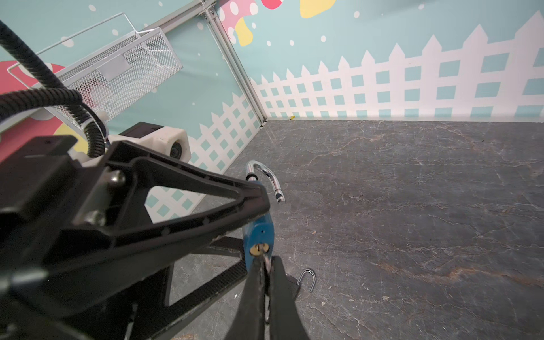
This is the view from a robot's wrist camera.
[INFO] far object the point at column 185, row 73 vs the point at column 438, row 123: point at column 185, row 73
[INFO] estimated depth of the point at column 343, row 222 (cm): 36.8
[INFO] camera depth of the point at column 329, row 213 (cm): 39.2
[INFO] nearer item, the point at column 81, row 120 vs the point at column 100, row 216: point at column 100, row 216
